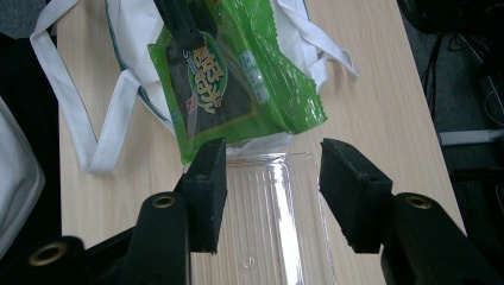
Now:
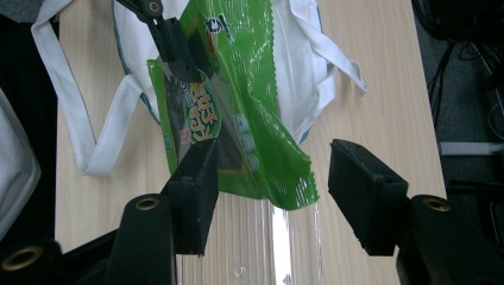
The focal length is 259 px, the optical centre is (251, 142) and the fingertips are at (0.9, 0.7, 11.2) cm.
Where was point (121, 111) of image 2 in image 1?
[121, 106]
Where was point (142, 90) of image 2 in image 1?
[139, 84]
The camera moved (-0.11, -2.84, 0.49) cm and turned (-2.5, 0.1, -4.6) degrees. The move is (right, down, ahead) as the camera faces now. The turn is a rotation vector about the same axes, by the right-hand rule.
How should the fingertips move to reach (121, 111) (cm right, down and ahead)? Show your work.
Match in image 1: (121, 106)
Lens distortion: small
With the camera's turn undone = (121, 106) rotated by (2.5, -0.1, 4.6) degrees = (123, 84)
Parallax in y = 84 - 111 = -27 px
Pixels from centre = 84 - 142 = -58 px
Depth = (focal length * move down - pixels from centre * move ahead) / parallax = (259 * (-2.84) - (-58) * 0.49) / (-27) = (-735.56 - (-28.42)) / (-27) = -707.14 / (-27) = 26.2 cm
Right of the camera = (x - centre x) * depth / focal length = (121 - 251) * 26.2 / 259 = -13.2 cm
Down from the camera = (y - centre y) * depth / focal length = (111 - 142) * 26.2 / 259 = -3.1 cm
Offset = (right, down, depth) - fingertips = (-13.2, -3.1, 26.2) - (0.9, 0.7, 11.2) = (-14.1, -3.8, 15.0) cm
Between the fingers? no
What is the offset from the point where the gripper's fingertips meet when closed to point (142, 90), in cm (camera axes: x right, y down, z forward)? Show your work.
Match in image 1: (139, 84)
Lens distortion: small
With the camera's turn undone = (139, 84) rotated by (2.5, -0.1, 4.6) degrees = (143, 63)
Parallax in y = 63 - 90 = -27 px
Pixels from centre = 63 - 142 = -79 px
Depth = (focal length * move down - pixels from centre * move ahead) / parallax = (259 * (-2.84) - (-79) * 0.49) / (-27) = (-735.56 - (-38.71)) / (-27) = -696.85 / (-27) = 25.8 cm
Right of the camera = (x - centre x) * depth / focal length = (142 - 251) * 25.8 / 259 = -10.9 cm
Down from the camera = (y - centre y) * depth / focal length = (90 - 142) * 25.8 / 259 = -5.2 cm
Offset = (right, down, depth) - fingertips = (-10.9, -5.2, 25.8) - (0.9, 0.7, 11.2) = (-11.8, -5.9, 14.6) cm
Between the fingers? no
